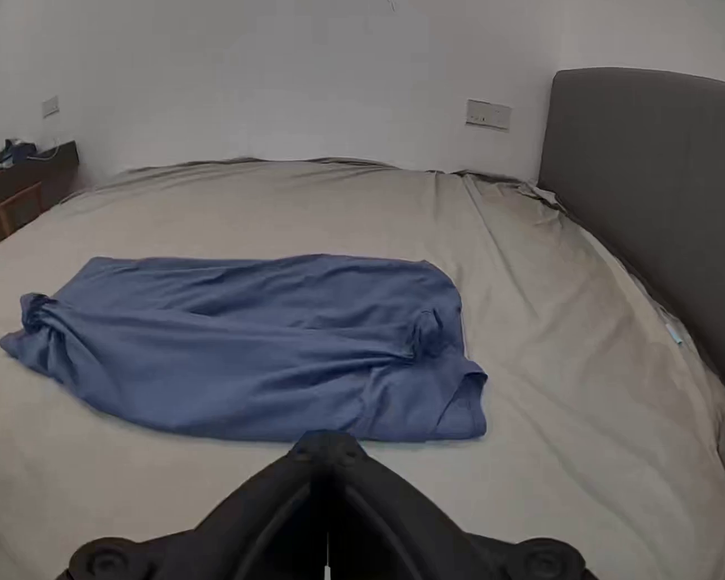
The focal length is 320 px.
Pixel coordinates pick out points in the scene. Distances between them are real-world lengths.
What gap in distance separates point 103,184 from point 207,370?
135.3cm

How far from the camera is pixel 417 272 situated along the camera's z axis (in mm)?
462

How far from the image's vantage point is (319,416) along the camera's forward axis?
26.9cm

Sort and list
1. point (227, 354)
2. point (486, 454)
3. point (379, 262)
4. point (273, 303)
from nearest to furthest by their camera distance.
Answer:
point (486, 454)
point (227, 354)
point (273, 303)
point (379, 262)

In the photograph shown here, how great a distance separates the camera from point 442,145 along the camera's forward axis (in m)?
1.15

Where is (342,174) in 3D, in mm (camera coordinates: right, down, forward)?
(-63, -388, 1024)

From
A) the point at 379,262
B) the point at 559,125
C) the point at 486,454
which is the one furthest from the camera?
the point at 559,125

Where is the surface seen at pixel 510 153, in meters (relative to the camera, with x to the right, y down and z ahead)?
(0.607, -0.551, 1.136)

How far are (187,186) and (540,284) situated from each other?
1.02 meters

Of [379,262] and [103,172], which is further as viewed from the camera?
[103,172]

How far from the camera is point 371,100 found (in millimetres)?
1069

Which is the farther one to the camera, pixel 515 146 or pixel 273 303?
pixel 515 146

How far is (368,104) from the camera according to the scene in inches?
42.42

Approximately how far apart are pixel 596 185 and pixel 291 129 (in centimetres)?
108.9

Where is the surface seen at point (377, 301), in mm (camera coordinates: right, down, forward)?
(20, 15, 412)

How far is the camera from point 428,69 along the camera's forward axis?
0.98 metres

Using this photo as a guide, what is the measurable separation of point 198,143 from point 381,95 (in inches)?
31.29

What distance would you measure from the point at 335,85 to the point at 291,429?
1.19 m

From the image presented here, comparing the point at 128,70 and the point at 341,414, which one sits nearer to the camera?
the point at 341,414

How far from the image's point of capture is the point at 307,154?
1.20 meters

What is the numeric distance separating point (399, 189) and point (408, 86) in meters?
0.48

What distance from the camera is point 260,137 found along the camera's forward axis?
3.800 feet

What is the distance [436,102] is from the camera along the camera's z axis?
3.465ft
